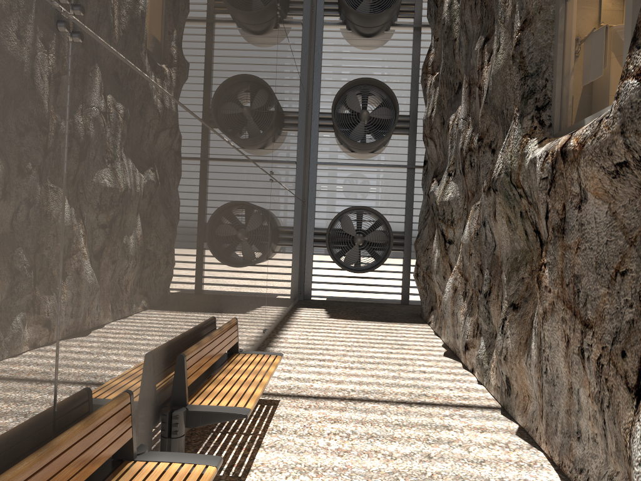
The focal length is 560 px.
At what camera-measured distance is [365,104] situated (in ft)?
46.8

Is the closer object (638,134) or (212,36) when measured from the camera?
(638,134)

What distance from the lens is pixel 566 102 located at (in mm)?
4714

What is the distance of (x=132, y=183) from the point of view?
312 centimetres

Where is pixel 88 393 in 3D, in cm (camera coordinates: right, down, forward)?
(-113, 74, 270)

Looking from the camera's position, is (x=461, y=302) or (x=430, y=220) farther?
(x=430, y=220)

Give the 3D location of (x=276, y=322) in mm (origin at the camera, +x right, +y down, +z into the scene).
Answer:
(-796, 1484, 10007)

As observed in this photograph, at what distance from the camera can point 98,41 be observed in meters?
2.70

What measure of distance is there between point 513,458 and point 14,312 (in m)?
3.72

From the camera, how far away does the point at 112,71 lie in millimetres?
2799

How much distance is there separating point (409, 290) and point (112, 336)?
12.0 m

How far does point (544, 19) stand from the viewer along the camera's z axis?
4.99 metres

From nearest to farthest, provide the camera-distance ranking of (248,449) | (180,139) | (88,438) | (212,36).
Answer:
(88,438) → (180,139) → (248,449) → (212,36)

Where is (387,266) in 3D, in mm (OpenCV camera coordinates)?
(1772, 684, 14619)

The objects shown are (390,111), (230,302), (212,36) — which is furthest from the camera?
(390,111)

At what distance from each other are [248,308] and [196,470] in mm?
4235

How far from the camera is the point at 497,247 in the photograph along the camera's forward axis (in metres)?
6.47

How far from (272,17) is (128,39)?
17.4 ft

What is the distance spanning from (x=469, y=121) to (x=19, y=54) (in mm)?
6903

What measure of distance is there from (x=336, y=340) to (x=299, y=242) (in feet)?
16.2

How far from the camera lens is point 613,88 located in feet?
14.8

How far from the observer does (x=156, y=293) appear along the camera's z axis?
3.58 metres

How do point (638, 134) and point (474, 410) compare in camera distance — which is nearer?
point (638, 134)
